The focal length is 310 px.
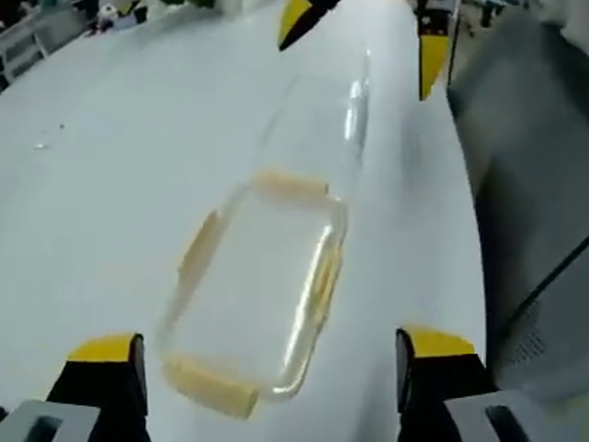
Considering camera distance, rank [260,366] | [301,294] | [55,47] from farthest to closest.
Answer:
[55,47] > [301,294] > [260,366]

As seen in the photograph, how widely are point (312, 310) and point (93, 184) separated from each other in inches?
11.16

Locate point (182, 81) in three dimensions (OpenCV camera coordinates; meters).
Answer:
(-0.180, -0.225, 0.447)

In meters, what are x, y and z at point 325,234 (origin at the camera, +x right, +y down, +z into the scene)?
(0.026, 0.011, 0.261)

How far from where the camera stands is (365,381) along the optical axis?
0.19 metres

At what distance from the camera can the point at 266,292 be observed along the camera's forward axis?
229 mm

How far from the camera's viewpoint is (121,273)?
0.24m

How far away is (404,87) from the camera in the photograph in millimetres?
412

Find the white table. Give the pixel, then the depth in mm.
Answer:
(87, 206), 285 mm

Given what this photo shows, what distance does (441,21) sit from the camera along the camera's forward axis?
175 mm

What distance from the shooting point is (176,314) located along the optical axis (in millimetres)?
217

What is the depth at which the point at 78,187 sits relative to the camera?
1.001ft

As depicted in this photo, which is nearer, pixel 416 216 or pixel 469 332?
pixel 469 332

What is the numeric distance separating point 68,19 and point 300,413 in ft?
10.02

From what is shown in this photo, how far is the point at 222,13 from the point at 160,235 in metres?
0.72

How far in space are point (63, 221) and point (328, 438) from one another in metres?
0.33

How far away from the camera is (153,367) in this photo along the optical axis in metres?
0.19

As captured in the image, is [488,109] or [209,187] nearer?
[209,187]
